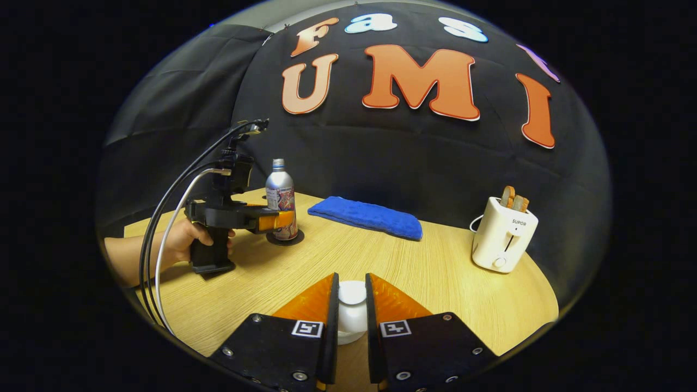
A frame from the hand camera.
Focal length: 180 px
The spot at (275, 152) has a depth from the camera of 0.715 meters.
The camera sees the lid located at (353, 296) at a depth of 0.109 meters.
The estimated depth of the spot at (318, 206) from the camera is 0.557 meters.
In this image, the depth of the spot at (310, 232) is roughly 0.426 meters.
